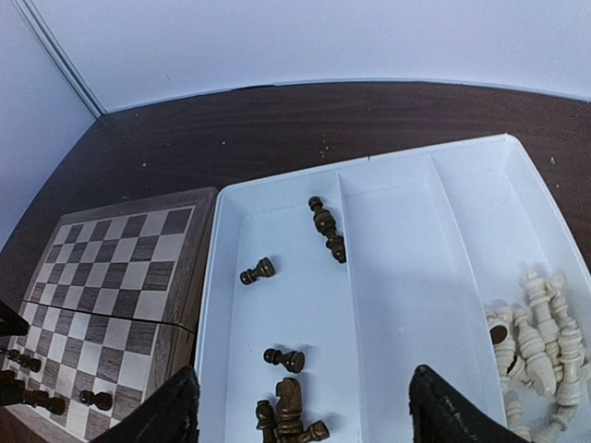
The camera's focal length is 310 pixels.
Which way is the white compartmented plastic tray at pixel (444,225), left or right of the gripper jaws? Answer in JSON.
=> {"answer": "right"}
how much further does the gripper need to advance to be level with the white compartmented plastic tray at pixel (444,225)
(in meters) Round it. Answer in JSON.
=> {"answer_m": 0.15}
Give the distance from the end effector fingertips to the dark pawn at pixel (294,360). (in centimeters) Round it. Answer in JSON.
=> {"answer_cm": 11}
